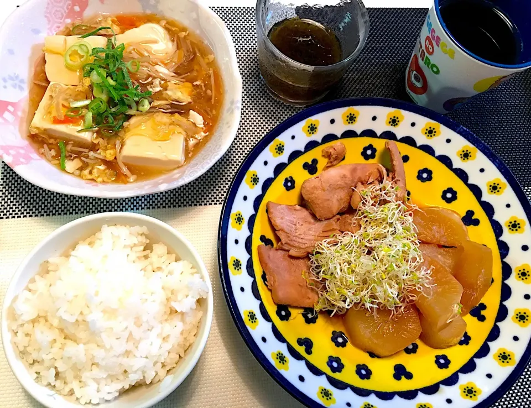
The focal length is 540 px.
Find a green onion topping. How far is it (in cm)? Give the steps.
Position in the image: (112, 88)
Endpoints: (108, 27), (115, 134)
Size in the image = √((115 − 108)² + (134 − 27)²) = 107 px
Physical size ≈ 6.5 cm
Distance = focal length × physical size ÷ size in the image = 540 × 6.5 ÷ 107 = 32.8 cm
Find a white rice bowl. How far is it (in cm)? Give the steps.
Position in the image: (107, 315)
Endpoints: (21, 356), (198, 273)
Size in the image = √((198 − 21)² + (356 − 273)²) = 195 px
Physical size ≈ 9.6 cm
Distance = focal length × physical size ÷ size in the image = 540 × 9.6 ÷ 195 = 26.6 cm
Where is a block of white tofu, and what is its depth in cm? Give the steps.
Position in the image: (154, 142)
Endpoints: (124, 141), (184, 144)
Size in the image = √((184 − 124)² + (144 − 141)²) = 60 px
Physical size ≈ 3.6 cm
Distance = focal length × physical size ÷ size in the image = 540 × 3.6 ÷ 60 = 32.4 cm
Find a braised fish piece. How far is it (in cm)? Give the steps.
Position in the image: (338, 187)
Endpoints: (307, 204), (381, 165)
Size in the image = √((381 − 307)² + (204 − 165)²) = 84 px
Physical size ≈ 4.9 cm
Distance = focal length × physical size ÷ size in the image = 540 × 4.9 ÷ 84 = 31.5 cm
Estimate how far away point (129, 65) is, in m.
0.333
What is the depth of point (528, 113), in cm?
37.1
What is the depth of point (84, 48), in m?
0.327
